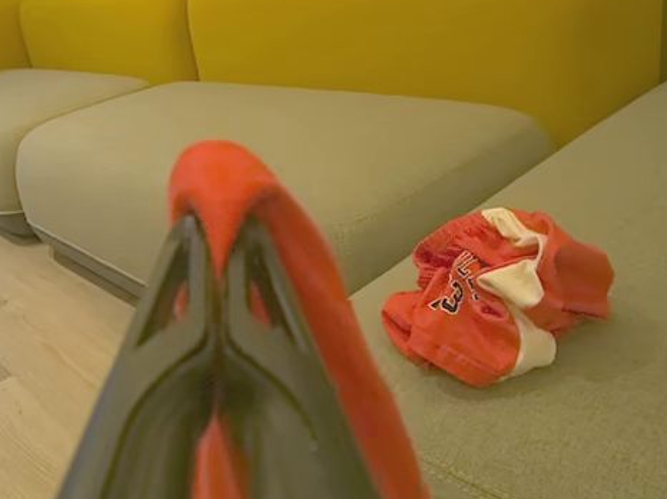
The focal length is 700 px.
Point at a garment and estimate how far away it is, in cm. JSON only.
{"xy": [517, 279], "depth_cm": 51.5}
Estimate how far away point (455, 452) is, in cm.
50.3
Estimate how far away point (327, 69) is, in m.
1.624
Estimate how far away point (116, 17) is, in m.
2.325
